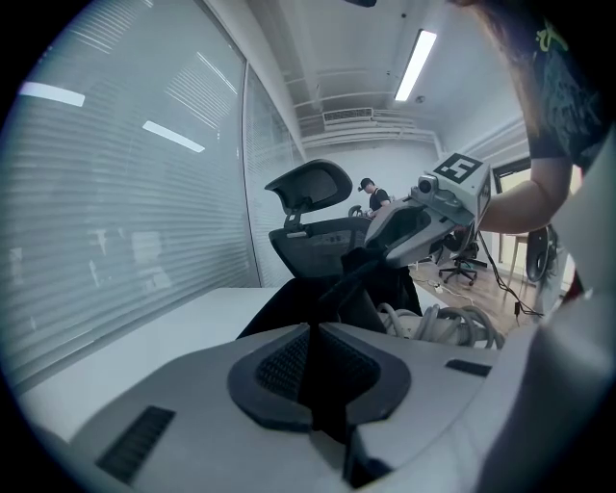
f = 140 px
**Compare the depth of the chair at x=313, y=188 and the spot at x=300, y=140. Which is farther?**
the spot at x=300, y=140

**How do the spot at x=224, y=339 and the spot at x=330, y=126 compare, which is closer to the camera?**
the spot at x=224, y=339

